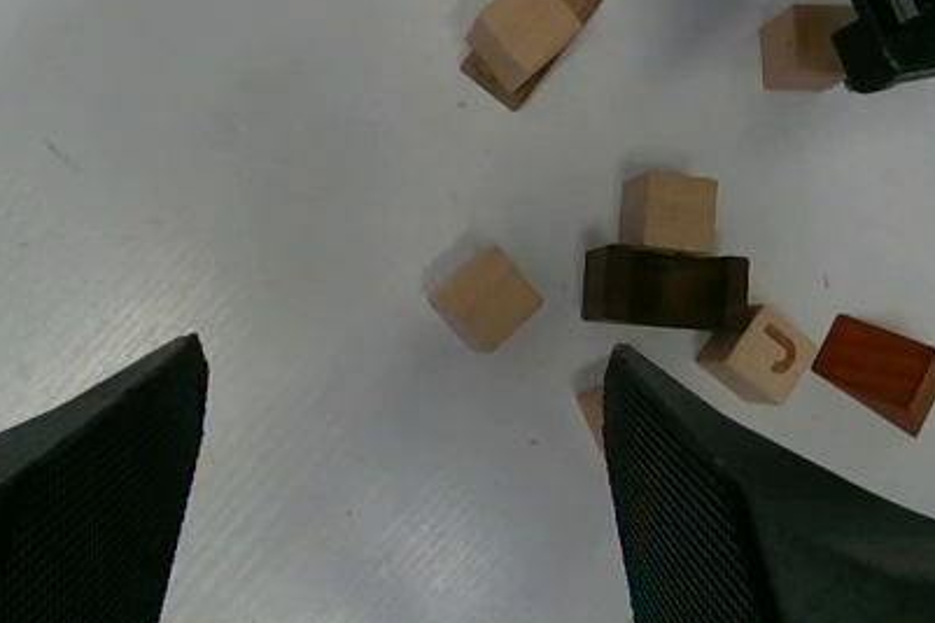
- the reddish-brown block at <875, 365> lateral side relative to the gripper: right
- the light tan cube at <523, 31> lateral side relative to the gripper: right
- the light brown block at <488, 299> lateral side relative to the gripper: right
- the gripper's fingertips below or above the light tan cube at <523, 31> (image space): below
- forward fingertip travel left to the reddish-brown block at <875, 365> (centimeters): 12.8
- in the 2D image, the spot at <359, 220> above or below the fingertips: above
